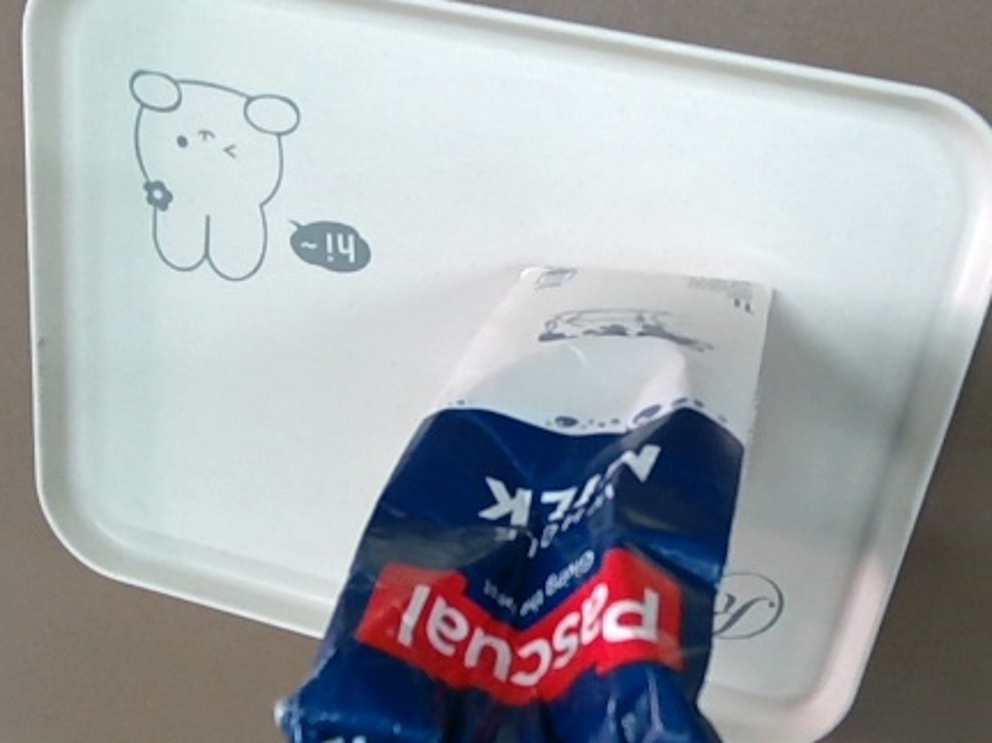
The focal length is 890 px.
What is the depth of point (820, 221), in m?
0.264
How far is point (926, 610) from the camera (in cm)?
29.5
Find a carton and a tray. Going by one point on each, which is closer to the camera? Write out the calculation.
Carton: at (539, 567), depth ≈ 13.1 cm
Tray: at (171, 429), depth ≈ 33.1 cm
Comparison: 13.1 < 33.1
Closer to the camera: carton
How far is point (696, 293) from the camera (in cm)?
24.5
